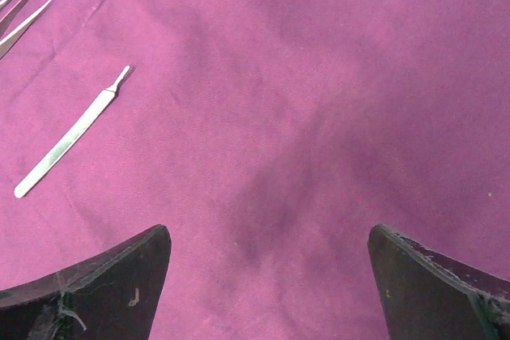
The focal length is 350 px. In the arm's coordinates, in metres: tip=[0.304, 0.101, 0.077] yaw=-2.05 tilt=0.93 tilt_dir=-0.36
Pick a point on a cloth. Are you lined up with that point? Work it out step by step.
Cloth: at (323, 112)
Spot straight below the gripper: (288, 224)
Gap right in the image ≈ 0.023 m
Gap up in the image ≈ 0.069 m
Image right, in the arm's axes = (cos(yaw), sin(yaw)) = (cos(-2.05), sin(-2.05)) = (-0.461, -0.887)
Image up, in the arm's axes = (-sin(yaw), cos(yaw)) = (0.887, -0.461)
Move = gap right · image right + gap up · image up = 0.023 · (-0.461, -0.887) + 0.069 · (0.887, -0.461) = (0.051, -0.052) m
Target = tip + move = (0.304, 0.101) + (0.051, -0.052) = (0.355, 0.049) m
Length of the move = √(0.051² + (-0.052)²) = 0.073 m
Lined up (within 0.02 m)? 0.073 ≥ 0.02, so no
